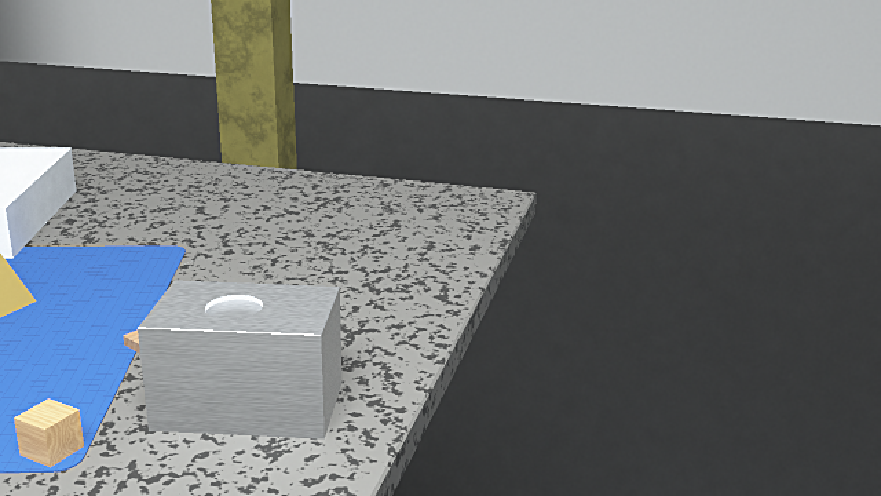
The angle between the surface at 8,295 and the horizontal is 44 degrees.
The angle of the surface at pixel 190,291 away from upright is 90 degrees.
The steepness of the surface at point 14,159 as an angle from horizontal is 90 degrees.
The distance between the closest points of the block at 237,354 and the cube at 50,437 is 1.7 inches.
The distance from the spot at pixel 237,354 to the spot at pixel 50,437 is 4.9 inches.
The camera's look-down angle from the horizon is 22 degrees.
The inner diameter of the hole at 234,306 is 1.5 inches.
